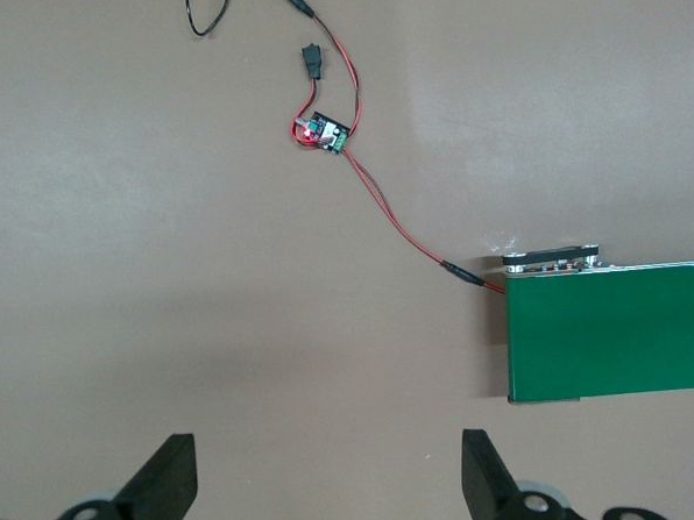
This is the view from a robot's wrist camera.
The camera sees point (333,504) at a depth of 62.1cm.
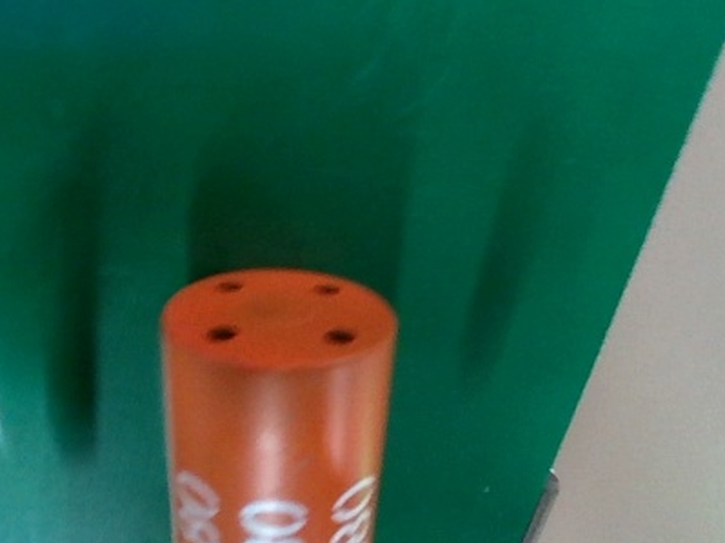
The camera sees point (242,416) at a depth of 11.5cm.
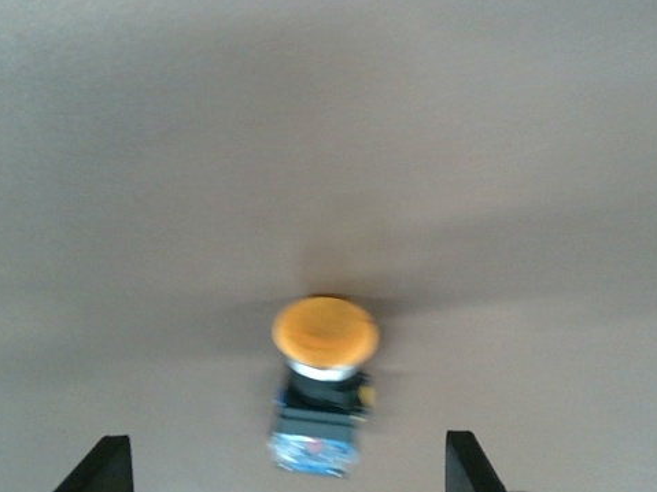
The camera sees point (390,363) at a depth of 24.3cm.
